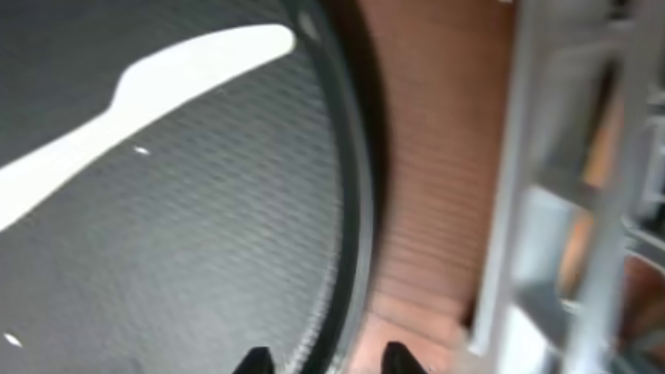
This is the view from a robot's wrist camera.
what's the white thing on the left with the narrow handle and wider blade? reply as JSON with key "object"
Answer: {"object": "knife"}
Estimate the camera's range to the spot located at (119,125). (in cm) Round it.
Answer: About 22cm
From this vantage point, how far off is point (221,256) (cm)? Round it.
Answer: About 22cm
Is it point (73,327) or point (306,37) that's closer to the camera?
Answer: Point (306,37)
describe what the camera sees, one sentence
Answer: A white knife lies in a dark round-edged tray on a brown wood-look surface, with a blurry grey frame-like structure on the right and two dark gripper tips at the bottom edge.
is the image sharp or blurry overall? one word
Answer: blurry
